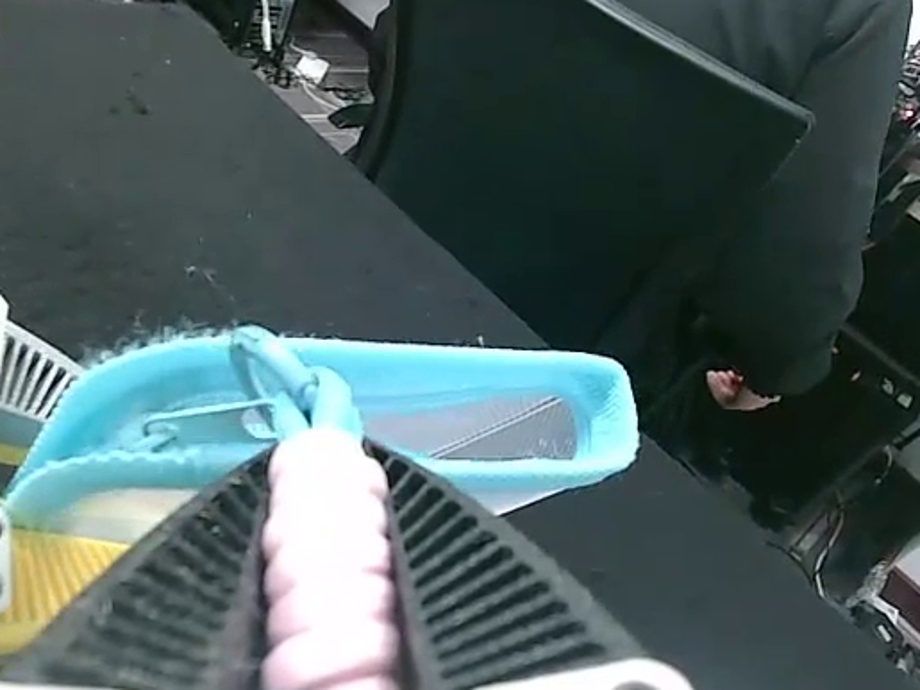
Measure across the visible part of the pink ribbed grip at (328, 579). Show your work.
Real size: about 1.5 cm
Edges: (265, 579), (390, 579)
Size in the image = 390 - 265 = 125 px
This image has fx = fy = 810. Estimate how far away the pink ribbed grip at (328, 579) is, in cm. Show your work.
Distance from the camera = focal length * real size / size in the image = 810 * 1.5 / 125 = 9.7 cm
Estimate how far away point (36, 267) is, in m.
0.416
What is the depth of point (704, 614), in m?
0.416
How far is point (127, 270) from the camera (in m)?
0.438
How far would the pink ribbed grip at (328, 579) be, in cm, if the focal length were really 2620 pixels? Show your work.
Distance from the camera = focal length * real size / size in the image = 2620 * 1.5 / 125 = 31.4 cm
